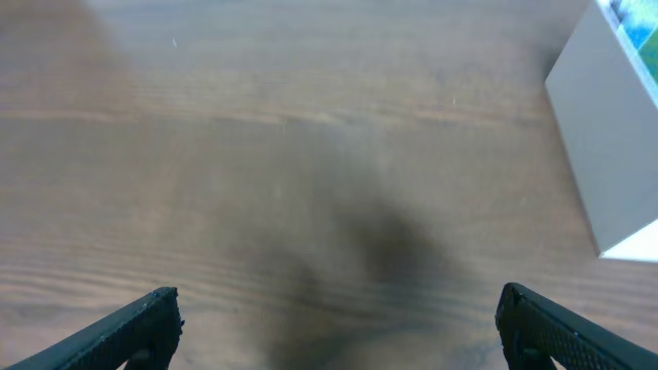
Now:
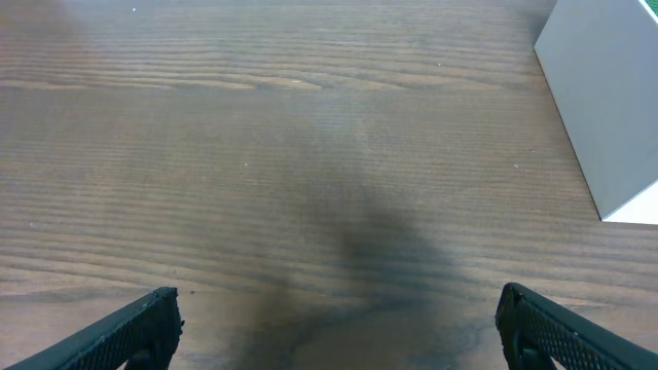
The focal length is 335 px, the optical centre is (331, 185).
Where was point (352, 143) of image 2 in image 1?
[373, 176]
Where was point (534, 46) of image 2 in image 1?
[544, 83]
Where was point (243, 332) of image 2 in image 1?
[279, 346]
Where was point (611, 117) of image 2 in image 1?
[609, 162]
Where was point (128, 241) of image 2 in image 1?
[178, 262]
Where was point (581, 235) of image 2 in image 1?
[581, 268]
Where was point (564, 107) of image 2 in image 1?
[570, 145]
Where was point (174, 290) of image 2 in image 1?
on the gripper
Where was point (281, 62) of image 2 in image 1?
[308, 96]
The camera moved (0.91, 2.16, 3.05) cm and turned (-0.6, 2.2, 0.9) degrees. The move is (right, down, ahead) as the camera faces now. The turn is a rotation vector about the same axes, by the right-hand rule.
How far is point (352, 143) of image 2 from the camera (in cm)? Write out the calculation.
Match in image 1: (373, 176)
Lens distortion: small
Corrected for the turn = (373, 176) rotated by (0.6, -2.2, -0.9) degrees = (360, 172)
Shift in y = 172 - 143 = 29 px
Pixels from centre = 172 - 185 = -13 px
Depth = (focal length * move down - pixels from centre * move ahead) / shift = (335 * 2.16 - (-13) * 3.05) / 29 = (723.6 - (-39.65)) / 29 = 763.25 / 29 = 26.3 cm
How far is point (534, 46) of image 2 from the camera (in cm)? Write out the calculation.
Match in image 1: (544, 83)
Lens distortion: small
Corrected for the turn = (544, 83) rotated by (0.6, -2.2, -0.9) degrees = (525, 78)
Shift in y = 78 - 46 = 32 px
Pixels from centre = 78 - 185 = -107 px
Depth = (focal length * move down - pixels from centre * move ahead) / shift = (335 * 2.16 - (-107) * 3.05) / 32 = (723.6 - (-326.35)) / 32 = 1049.95 / 32 = 32.8 cm
